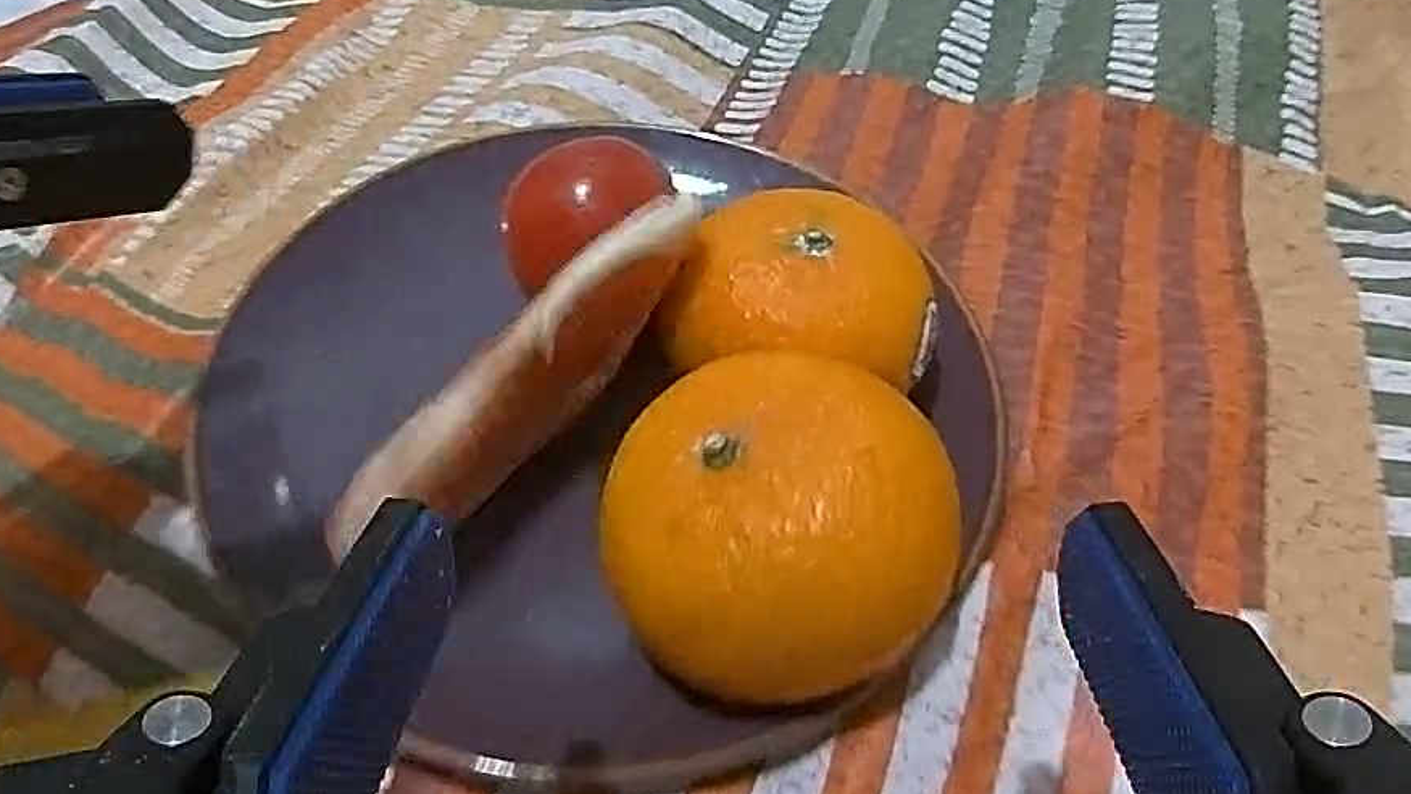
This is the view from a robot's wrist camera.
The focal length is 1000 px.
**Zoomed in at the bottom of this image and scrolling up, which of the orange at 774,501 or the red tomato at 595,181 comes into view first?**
the orange

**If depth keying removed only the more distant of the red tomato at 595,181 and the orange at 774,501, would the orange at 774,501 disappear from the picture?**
no

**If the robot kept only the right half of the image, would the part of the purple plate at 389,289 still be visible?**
no

